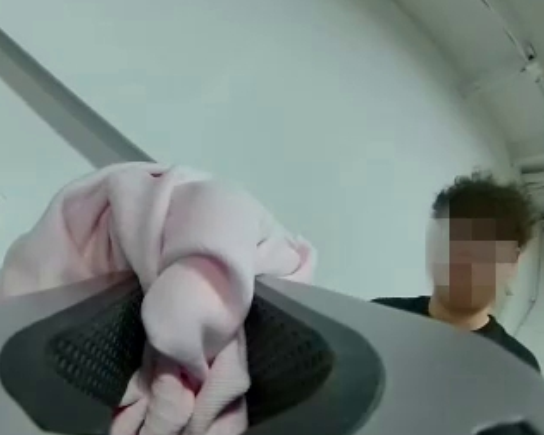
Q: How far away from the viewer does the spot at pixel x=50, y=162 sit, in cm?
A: 72.8 centimeters.
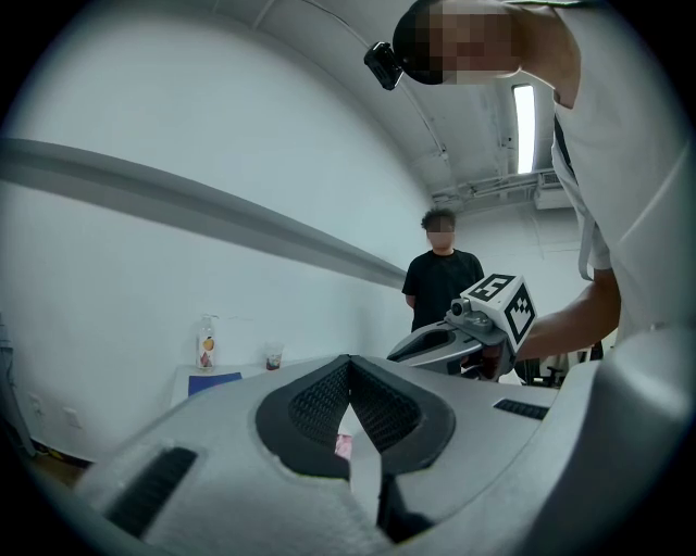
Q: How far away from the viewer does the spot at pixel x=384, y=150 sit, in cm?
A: 142.8 centimeters.
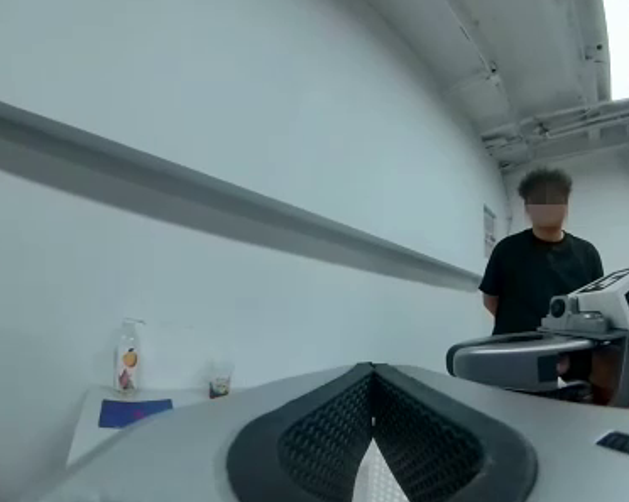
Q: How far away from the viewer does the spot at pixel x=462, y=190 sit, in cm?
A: 183.9 centimeters.
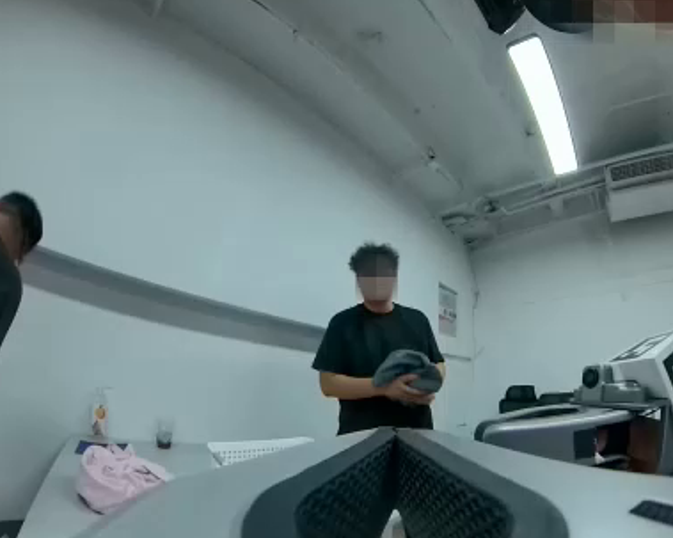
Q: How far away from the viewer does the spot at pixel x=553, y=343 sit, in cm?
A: 212.7 centimeters.
